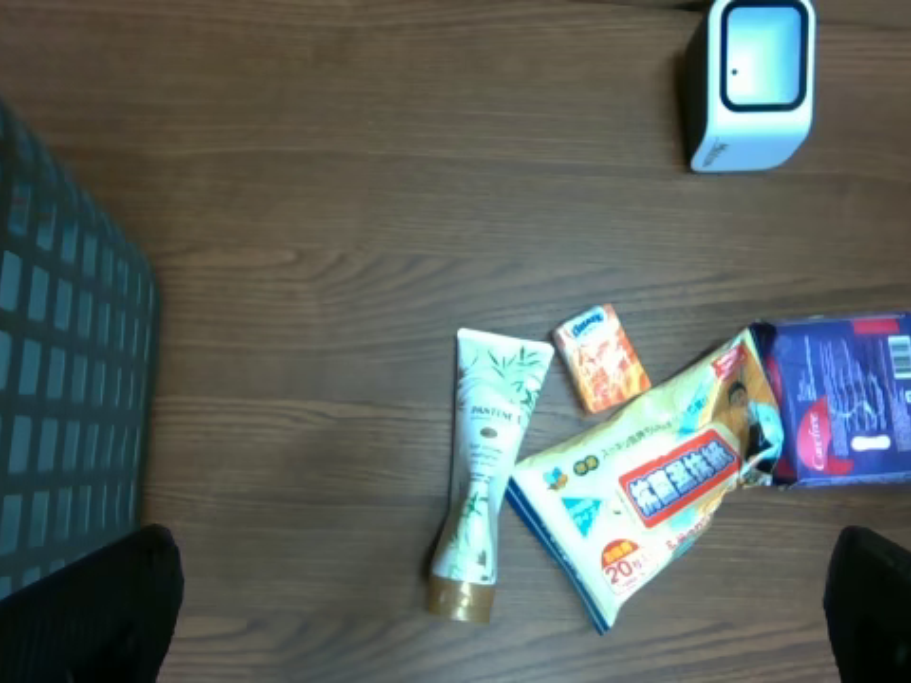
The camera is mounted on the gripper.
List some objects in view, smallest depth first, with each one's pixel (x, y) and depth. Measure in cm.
1. wet wipes pack: [613, 503]; 45.1 cm
2. white green tube: [500, 380]; 47.3 cm
3. small orange box: [594, 346]; 48.3 cm
4. white electronic device: [748, 76]; 48.4 cm

